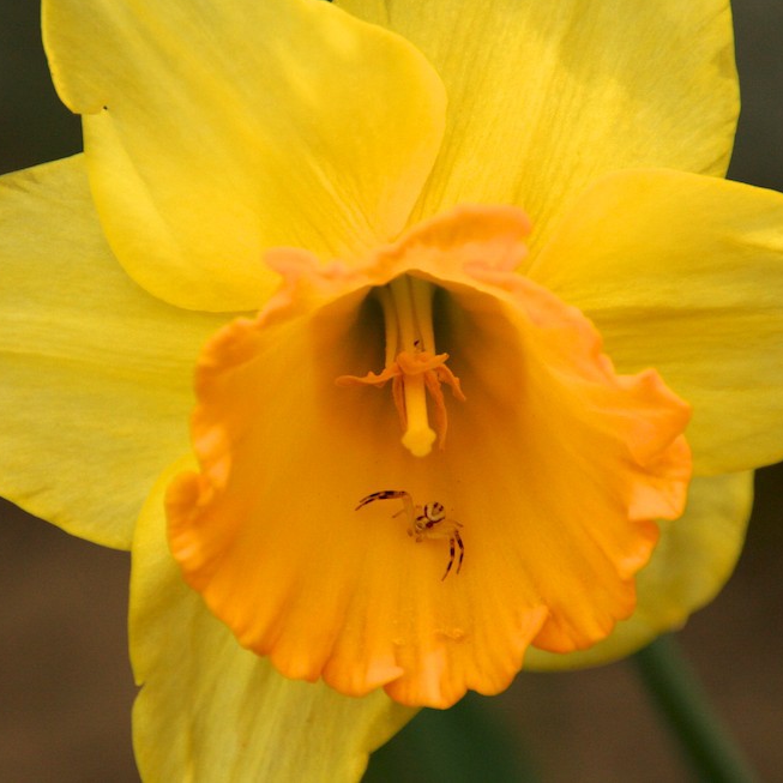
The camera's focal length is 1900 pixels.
the flower center distance from lens: 0.14 metres
sensor-to-crab spider distance: 0.13 metres
